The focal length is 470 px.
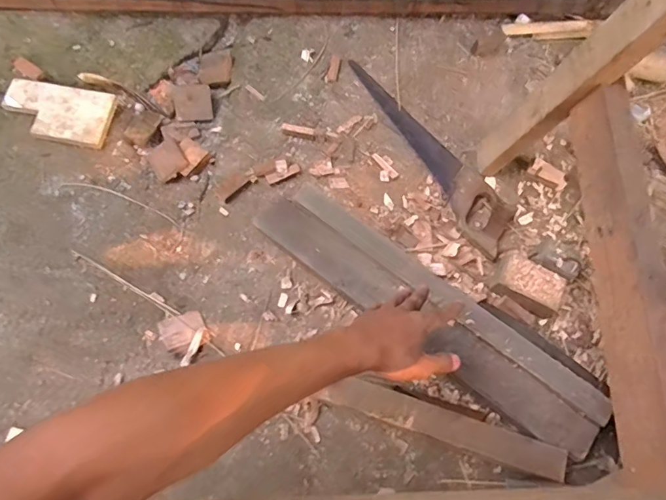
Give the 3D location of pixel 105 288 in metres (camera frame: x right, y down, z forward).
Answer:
(-0.341, 0.058, 0.714)

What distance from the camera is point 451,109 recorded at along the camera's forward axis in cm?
84.8

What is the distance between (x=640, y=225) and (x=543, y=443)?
298 millimetres

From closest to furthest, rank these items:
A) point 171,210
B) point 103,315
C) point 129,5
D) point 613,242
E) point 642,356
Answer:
point 642,356 < point 613,242 < point 103,315 < point 171,210 < point 129,5

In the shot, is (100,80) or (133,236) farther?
(100,80)

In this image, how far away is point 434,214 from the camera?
30.37 inches

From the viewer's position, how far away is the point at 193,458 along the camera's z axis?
12.77 inches

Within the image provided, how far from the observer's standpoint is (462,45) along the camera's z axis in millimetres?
899

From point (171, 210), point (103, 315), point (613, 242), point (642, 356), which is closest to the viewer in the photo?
point (642, 356)

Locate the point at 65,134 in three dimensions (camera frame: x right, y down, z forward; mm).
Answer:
(-445, -193, 793)

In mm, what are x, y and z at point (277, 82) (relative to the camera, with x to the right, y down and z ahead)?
(-101, -302, 856)

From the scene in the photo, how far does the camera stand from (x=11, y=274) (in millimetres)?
717

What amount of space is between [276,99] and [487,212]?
41.7cm

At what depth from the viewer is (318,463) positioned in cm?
64.8

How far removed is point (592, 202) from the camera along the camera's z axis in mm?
573

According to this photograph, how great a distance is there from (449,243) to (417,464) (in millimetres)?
329

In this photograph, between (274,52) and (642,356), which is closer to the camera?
(642,356)

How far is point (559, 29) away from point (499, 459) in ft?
2.579

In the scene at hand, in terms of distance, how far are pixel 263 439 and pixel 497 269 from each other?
1.410 ft

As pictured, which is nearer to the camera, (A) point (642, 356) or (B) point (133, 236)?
(A) point (642, 356)

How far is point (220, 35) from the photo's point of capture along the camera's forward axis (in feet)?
3.006

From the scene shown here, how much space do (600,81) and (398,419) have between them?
19.36 inches

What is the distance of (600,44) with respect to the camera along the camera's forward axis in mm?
564
